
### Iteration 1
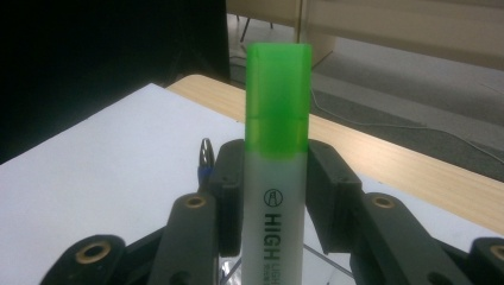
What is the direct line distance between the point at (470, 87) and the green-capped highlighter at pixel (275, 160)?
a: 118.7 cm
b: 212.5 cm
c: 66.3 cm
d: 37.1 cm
b

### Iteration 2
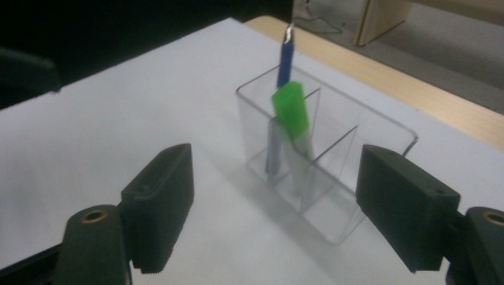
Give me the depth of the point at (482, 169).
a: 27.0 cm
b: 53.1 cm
a
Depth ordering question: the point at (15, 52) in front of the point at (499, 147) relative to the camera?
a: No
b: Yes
b
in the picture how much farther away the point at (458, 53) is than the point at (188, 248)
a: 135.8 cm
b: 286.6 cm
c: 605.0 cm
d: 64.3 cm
a
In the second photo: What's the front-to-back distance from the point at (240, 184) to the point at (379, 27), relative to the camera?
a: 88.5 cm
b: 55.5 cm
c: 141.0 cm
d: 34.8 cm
c
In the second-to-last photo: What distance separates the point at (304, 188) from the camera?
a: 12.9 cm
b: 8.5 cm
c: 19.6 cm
b
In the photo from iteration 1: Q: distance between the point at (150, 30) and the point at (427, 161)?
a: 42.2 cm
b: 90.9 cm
b
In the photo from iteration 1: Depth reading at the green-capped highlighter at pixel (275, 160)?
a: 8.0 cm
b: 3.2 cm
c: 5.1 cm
a
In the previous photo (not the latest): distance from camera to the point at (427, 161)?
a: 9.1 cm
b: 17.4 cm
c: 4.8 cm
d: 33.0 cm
d
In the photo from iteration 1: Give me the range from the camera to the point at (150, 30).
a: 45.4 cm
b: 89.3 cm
b
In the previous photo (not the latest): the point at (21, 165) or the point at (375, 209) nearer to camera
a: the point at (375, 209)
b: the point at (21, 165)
a
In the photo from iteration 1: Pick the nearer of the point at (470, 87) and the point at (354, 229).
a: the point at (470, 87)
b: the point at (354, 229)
b
